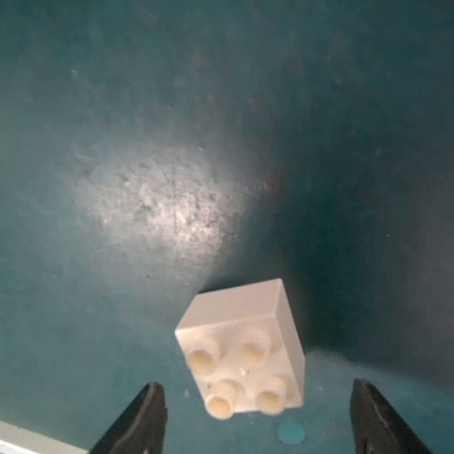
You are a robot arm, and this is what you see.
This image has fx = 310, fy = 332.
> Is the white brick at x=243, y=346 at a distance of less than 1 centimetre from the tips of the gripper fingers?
No.
